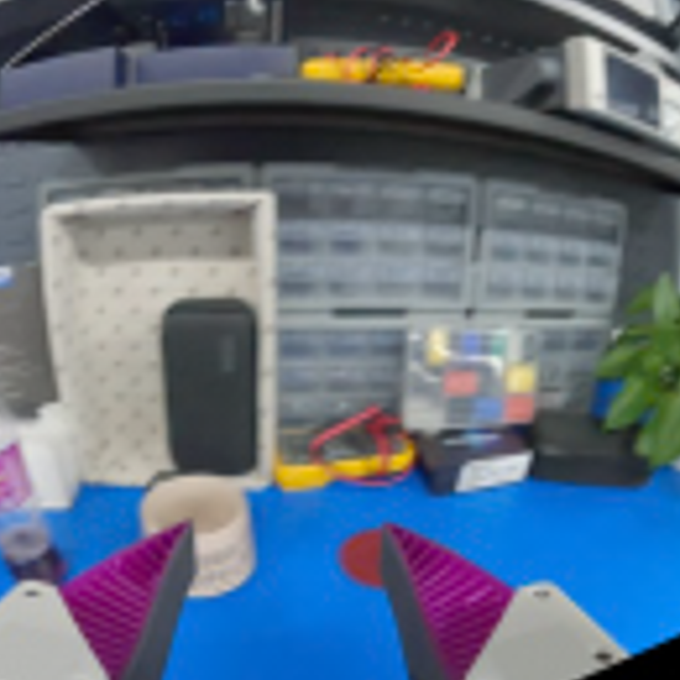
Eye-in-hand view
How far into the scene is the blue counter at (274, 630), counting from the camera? Approximately 34.1cm
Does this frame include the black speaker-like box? Yes
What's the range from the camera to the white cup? Approximately 34.5cm
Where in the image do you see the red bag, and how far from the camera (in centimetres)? This image doesn't seem to have a red bag in it.
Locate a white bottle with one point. (49, 447)
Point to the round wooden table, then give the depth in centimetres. I can't answer that: there isn't a round wooden table in the photo.
